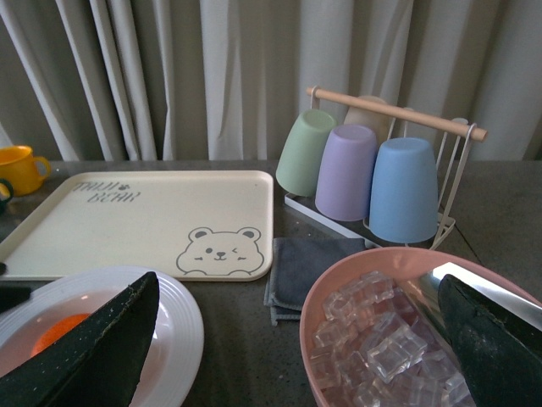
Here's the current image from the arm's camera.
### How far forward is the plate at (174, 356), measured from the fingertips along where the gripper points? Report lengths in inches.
5.0 in

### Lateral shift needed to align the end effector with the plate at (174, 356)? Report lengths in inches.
3.9 in to the left

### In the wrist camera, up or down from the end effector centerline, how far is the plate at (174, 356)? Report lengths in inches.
8.3 in down

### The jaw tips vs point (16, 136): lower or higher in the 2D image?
lower

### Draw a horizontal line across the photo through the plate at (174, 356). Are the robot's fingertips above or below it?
above

